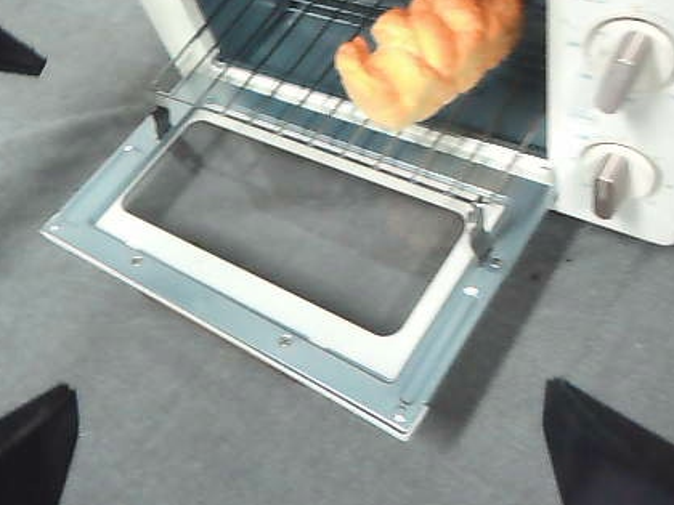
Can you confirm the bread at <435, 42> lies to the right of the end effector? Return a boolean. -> True
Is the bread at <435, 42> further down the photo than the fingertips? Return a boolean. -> False.
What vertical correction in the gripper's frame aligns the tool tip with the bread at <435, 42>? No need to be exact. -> 3 centimeters up.
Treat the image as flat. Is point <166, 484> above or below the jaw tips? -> Below.
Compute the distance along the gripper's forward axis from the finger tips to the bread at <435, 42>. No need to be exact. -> 28 centimeters.
